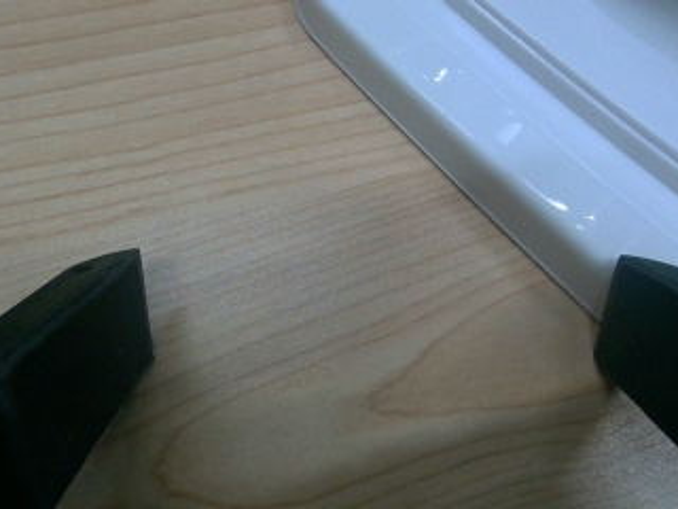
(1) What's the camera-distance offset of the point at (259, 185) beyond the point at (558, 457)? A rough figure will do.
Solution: 2 centimetres
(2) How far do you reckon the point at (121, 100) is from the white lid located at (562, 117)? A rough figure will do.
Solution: 12 centimetres
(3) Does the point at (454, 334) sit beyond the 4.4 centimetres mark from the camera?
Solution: yes
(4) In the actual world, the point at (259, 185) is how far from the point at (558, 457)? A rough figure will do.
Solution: 9 centimetres
